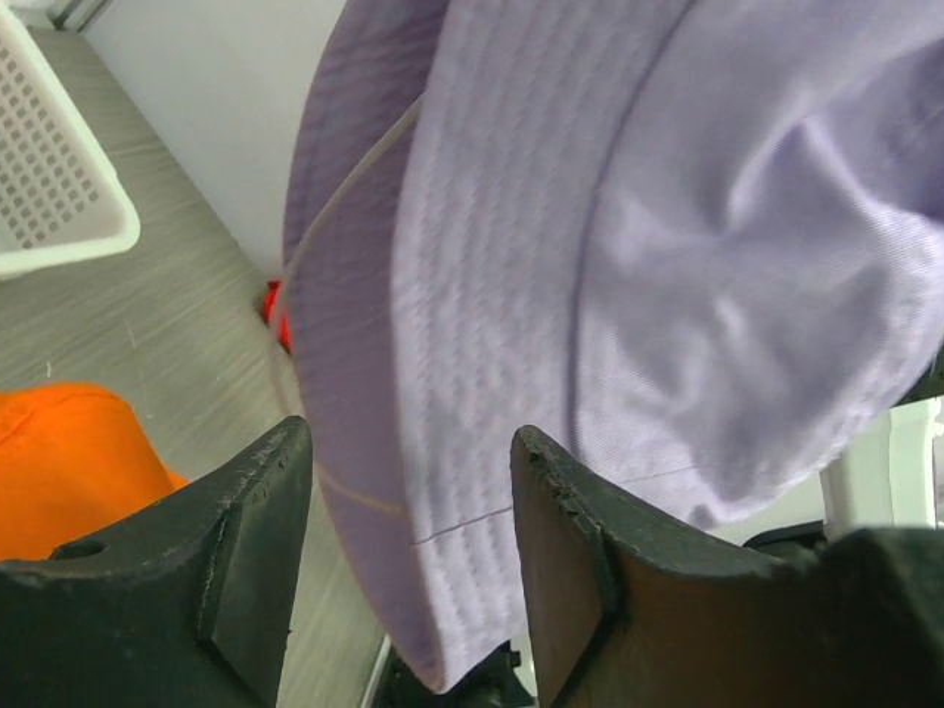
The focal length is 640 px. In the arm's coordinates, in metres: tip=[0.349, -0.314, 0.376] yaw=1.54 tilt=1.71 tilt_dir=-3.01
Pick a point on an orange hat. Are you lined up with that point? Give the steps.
Orange hat: pixel (2, 472)
Going straight down, the gripper lands at: (406, 434)
Offset right in the picture: about -0.054 m
Offset up in the picture: about 0.005 m, after correcting for the viewing angle (in raw pixels, the point is below the landing spot)
Picture right, in the arm's axes = (cos(yaw), sin(yaw)) = (cos(1.54), sin(1.54)) = (0.031, 1.000)
Picture up, in the arm's axes = (-sin(yaw), cos(yaw)) = (-1.000, 0.031)
Move = offset right * picture right + offset up * picture up = -0.054 * (0.031, 1.000) + 0.005 * (-1.000, 0.031) = (-0.007, -0.054) m
Goal = tip + move = (0.349, -0.314) + (-0.007, -0.054) = (0.342, -0.368) m
Length of the move = sqrt((-0.007)^2 + (-0.054)^2) = 0.054 m
Lined up (within 0.02 m)? 0.054 >= 0.02, so no
